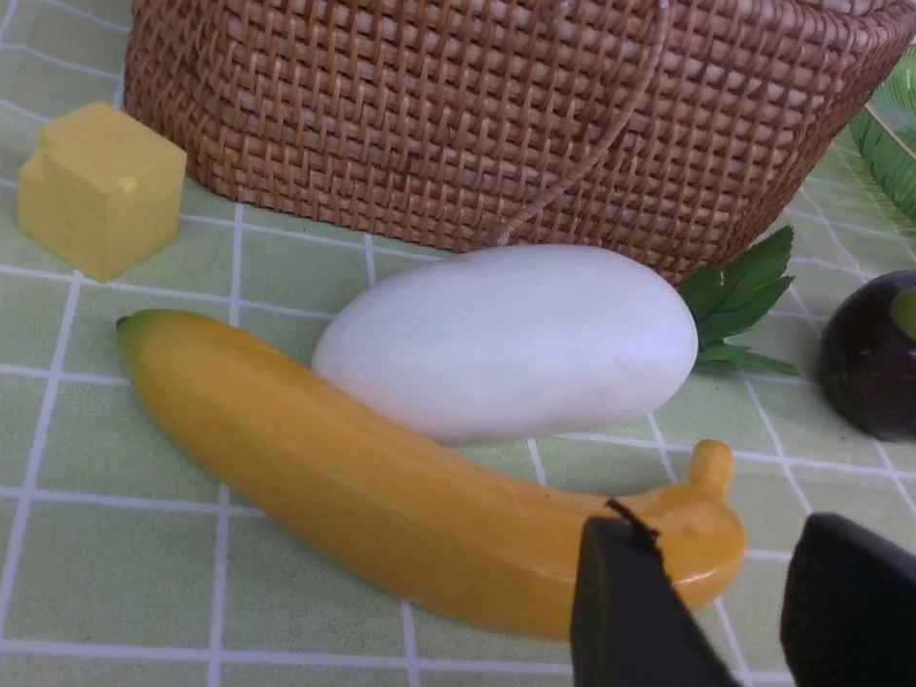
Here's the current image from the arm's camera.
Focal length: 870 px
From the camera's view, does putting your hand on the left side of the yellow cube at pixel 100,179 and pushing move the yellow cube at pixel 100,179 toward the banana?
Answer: yes
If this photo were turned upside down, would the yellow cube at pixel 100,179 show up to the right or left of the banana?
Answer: right
